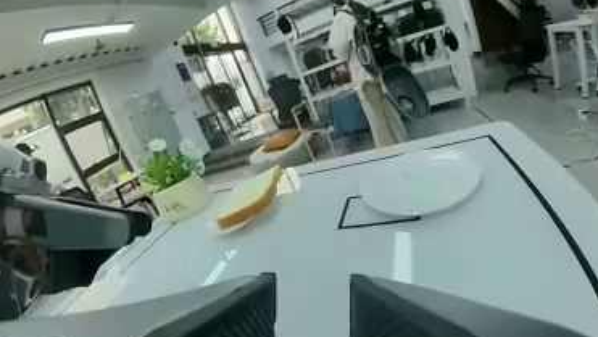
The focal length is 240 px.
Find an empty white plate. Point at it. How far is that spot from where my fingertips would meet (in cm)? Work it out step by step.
Where the fingertips would meet: pixel (298, 272), depth ≈ 10.7 cm
Empty white plate: pixel (421, 183), depth ≈ 29.4 cm
Forward = object depth − fingertip depth = 29.4 − 10.7 = 18.7 cm
Right of the fingertips ≈ 14.6 cm
Down from the fingertips ≈ -2.1 cm
Total distance = √(forward² + right² + down²) = √(18.7² + 14.6² + (-2.1)²) = 23.8 cm
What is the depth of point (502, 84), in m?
2.878
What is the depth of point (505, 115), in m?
2.116
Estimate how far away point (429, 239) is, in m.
0.214
